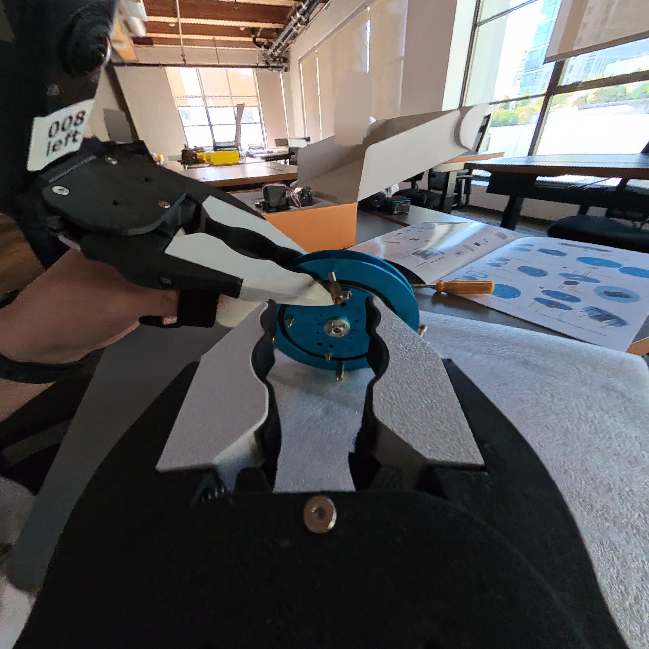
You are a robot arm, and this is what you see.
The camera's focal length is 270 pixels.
The camera sees pixel 381,133 at a depth of 80cm.
Between pixel 312,434 and pixel 144,235, the greater distance from the camera belongs to pixel 312,434.
Relative to the camera, pixel 574,211 is deeper than pixel 412,237 by 218cm.
Between pixel 264,172 and pixel 639,601, the one more in the foreground is pixel 639,601.
